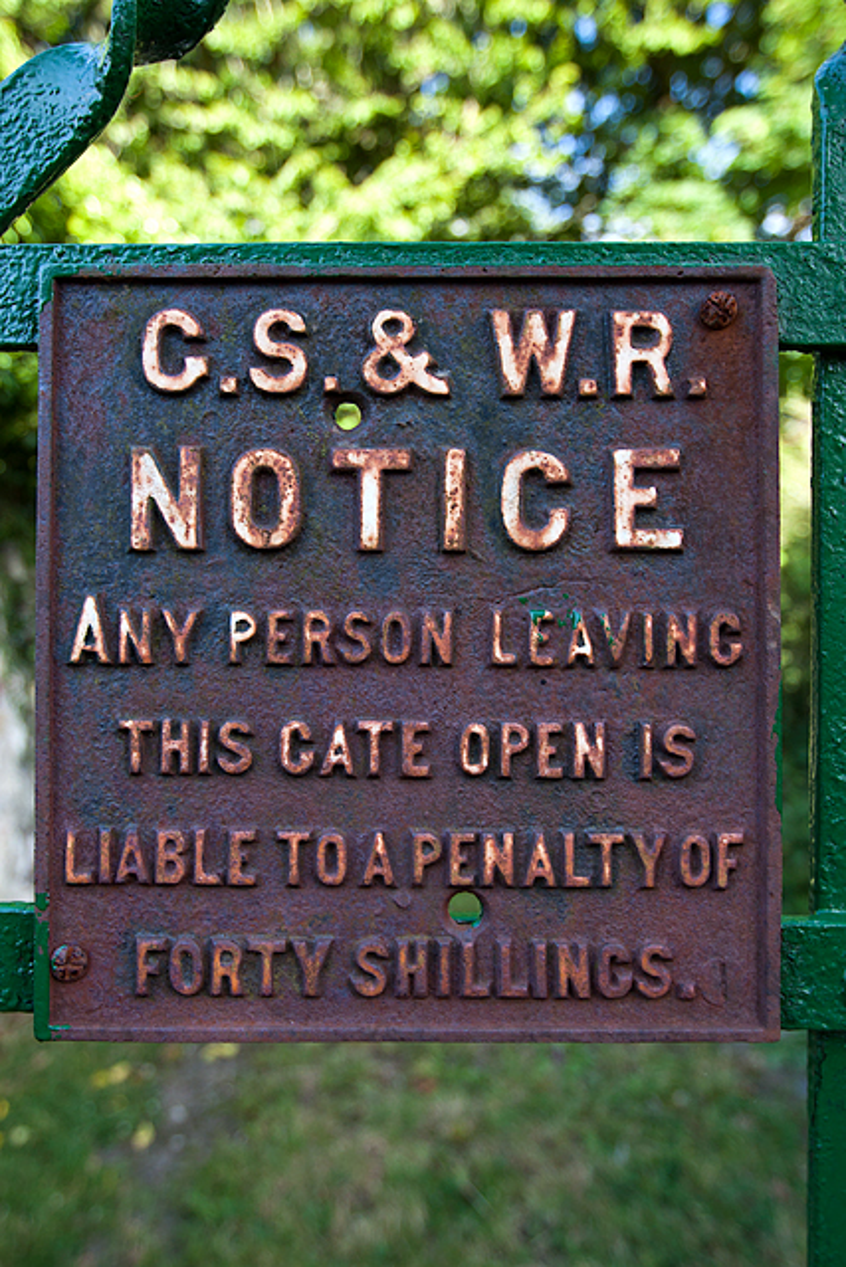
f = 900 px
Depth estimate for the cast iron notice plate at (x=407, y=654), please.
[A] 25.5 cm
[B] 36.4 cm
[B] 36.4 cm
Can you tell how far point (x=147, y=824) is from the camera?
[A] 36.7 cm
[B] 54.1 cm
[A] 36.7 cm
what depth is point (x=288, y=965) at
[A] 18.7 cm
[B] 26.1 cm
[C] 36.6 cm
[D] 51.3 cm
[C] 36.6 cm
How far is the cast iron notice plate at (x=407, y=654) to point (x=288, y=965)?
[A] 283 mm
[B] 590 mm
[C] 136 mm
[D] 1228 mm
[C] 136 mm
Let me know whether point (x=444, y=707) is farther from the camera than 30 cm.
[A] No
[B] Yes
[B] Yes
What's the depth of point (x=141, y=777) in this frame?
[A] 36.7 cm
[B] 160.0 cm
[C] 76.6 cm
[A] 36.7 cm
